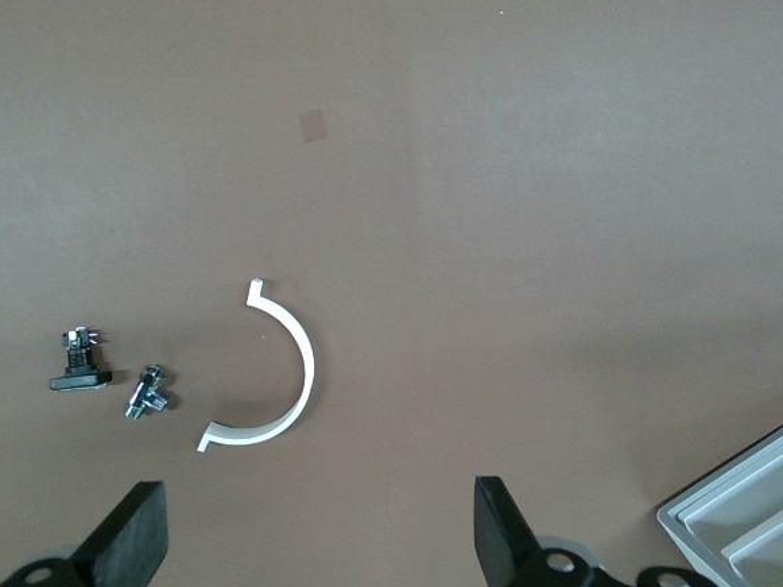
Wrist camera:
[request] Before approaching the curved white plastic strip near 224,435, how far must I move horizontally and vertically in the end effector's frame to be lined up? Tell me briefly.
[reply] Shift 13.0 cm left and 12.3 cm down.
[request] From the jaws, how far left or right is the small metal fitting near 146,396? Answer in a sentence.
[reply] Measured left/right from the fingertips, the small metal fitting near 146,396 sits 21.2 cm left.
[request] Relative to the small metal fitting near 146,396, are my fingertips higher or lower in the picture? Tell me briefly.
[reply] In the picture, the fingertips appear lower than the small metal fitting near 146,396.
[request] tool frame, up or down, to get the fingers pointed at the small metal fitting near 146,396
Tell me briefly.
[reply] It's down.
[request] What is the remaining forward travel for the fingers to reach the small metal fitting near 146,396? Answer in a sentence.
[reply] Projected onto the approach axis, the distance from the fingertips to the small metal fitting near 146,396 comes to 38.0 cm.
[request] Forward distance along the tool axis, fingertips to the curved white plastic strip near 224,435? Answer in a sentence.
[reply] Along the gripper's pointing direction, the curved white plastic strip near 224,435 lies ahead of the fingertips by 38.1 cm.
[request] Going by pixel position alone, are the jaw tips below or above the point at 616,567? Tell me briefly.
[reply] The jaw tips appear above the point at 616,567 in the picture.
